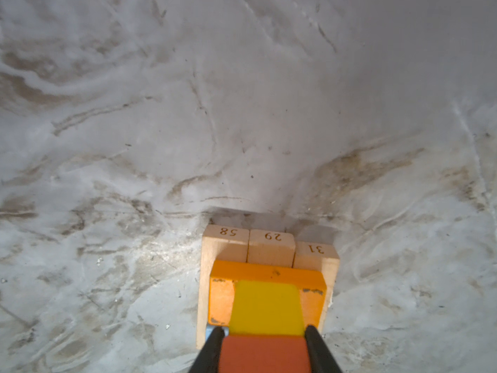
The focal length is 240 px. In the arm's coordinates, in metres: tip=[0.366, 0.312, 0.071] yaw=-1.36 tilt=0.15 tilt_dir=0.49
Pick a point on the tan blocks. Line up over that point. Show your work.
Tan blocks: at (270, 247)
Going straight down, the gripper lands at: (262, 340)
Gap right in the image ≈ 0.003 m
Gap up in the image ≈ 0.019 m
Image right, in the arm's axes = (cos(yaw), sin(yaw)) = (cos(-1.36), sin(-1.36)) = (0.209, -0.978)
Image up, in the arm's axes = (-sin(yaw), cos(yaw)) = (0.978, 0.209)
Move = gap right · image right + gap up · image up = 0.003 · (0.209, -0.978) + 0.019 · (0.978, 0.209) = (0.019, 0.001) m
Target = tip + move = (0.366, 0.312) + (0.019, 0.001) = (0.385, 0.313) m
Distance to move = √(0.019² + 0.001²) = 0.019 m
Lined up already (within 0.02 m)? 0.019 < 0.02, so yes
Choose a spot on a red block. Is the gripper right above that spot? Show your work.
Red block: at (265, 367)
Going straight down, the gripper lands at: (262, 340)
Gap right in the image ≈ 0.002 m
Gap up in the image ≈ 0.009 m (measured in the arm's xy plane; from this camera angle, the point appears below the landing spot)
Image right, in the arm's axes = (cos(yaw), sin(yaw)) = (cos(-1.36), sin(-1.36)) = (0.209, -0.978)
Image up, in the arm's axes = (-sin(yaw), cos(yaw)) = (0.978, 0.209)
Move = gap right · image right + gap up · image up = 0.002 · (0.209, -0.978) + 0.009 · (0.978, 0.209) = (0.009, 0.000) m
Target = tip + move = (0.366, 0.312) + (0.009, 0.000) = (0.375, 0.312) m
Distance to move = √(0.009² + 0.000²) = 0.009 m
Lined up (within 0.02 m)? 0.009 < 0.02, so yes
